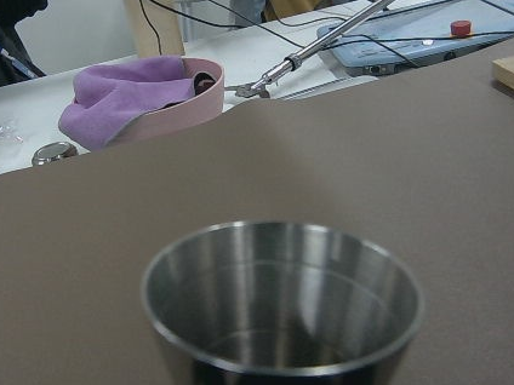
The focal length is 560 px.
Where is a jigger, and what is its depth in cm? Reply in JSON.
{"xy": [285, 323], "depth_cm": 21.7}
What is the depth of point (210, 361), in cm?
15.3
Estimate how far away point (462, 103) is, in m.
0.487
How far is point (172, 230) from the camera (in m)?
0.399
